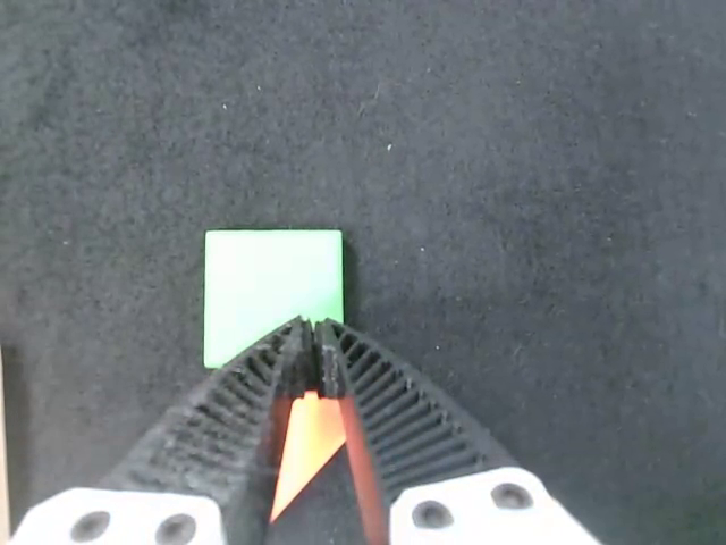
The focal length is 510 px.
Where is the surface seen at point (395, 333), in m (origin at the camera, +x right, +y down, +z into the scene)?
(0.011, 0.019, 0.145)

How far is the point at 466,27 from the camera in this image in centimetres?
15.7

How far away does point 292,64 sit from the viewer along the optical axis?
152 millimetres

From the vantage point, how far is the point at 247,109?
0.490 feet

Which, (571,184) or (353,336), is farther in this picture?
(571,184)

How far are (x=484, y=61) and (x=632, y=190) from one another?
5.8 cm

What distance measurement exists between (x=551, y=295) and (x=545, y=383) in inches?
0.98

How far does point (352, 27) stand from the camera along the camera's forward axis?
154 millimetres

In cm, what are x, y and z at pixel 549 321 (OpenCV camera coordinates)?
(5.5, 1.6, 14.8)

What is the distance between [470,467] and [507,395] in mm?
67

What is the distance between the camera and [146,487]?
77mm

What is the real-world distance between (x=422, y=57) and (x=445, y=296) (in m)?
0.07

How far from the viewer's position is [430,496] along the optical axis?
7.5 centimetres

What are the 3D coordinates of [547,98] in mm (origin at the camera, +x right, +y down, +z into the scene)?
(58, -50, 156)

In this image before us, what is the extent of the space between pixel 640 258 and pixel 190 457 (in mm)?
134

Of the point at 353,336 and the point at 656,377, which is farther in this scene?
the point at 656,377

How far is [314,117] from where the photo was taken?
0.494ft

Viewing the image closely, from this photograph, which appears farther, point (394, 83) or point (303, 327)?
point (394, 83)

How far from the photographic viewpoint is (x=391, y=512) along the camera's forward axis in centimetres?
7.3

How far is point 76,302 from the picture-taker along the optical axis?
0.14m
